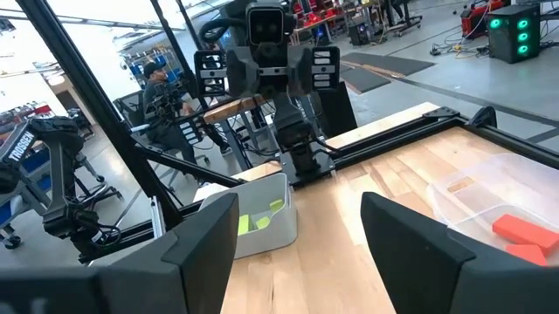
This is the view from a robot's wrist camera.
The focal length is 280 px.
### Which way and how far, on each of its three axes, should the hand travel to reach the red block at (528, 252), in meters? Tell me briefly.
0.279m to the right, 0.165m down and 0.168m forward, gripper frame.

